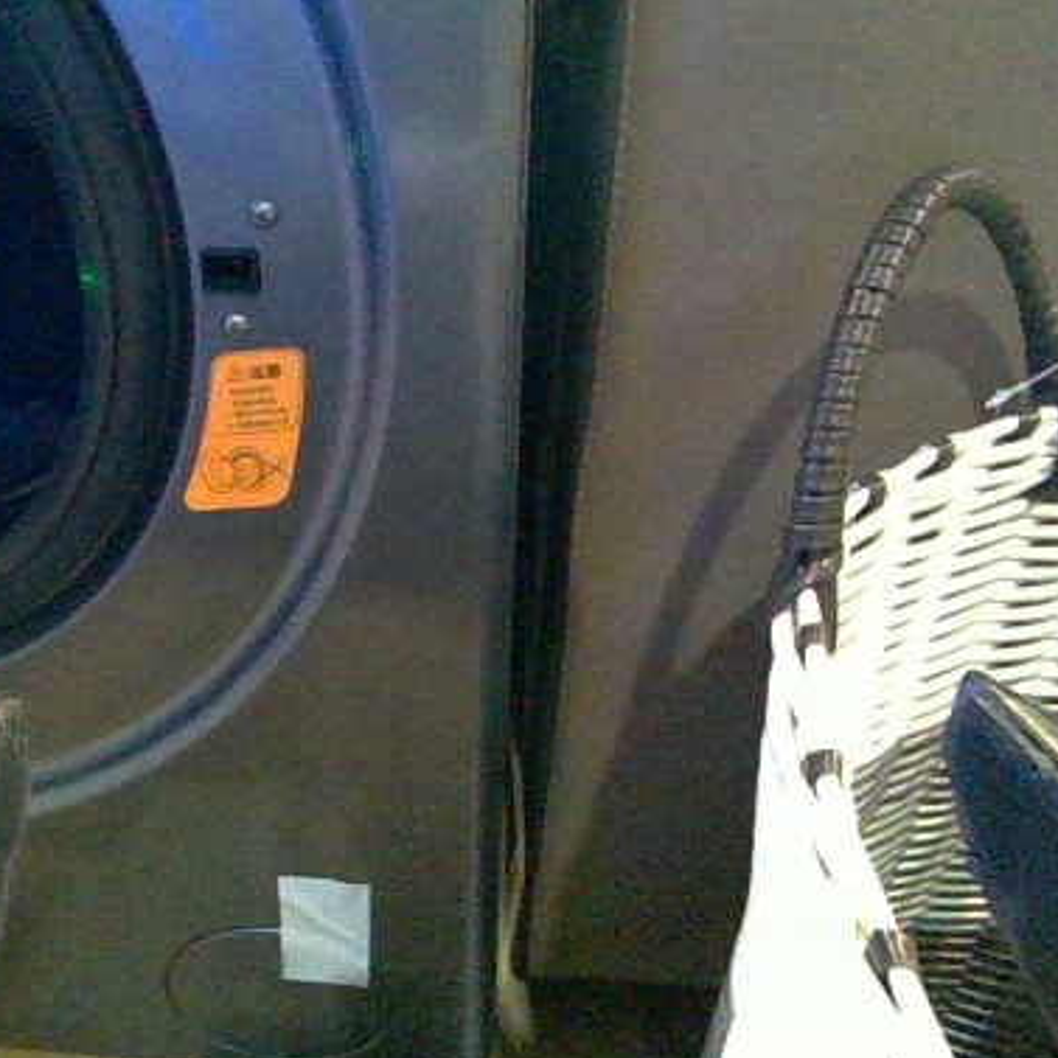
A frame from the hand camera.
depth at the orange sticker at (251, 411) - 36.8 cm.
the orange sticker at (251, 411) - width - 3.2 cm.
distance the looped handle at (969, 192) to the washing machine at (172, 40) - 21.2 cm.
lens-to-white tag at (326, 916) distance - 50.2 cm.
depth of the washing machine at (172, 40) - 30.9 cm.
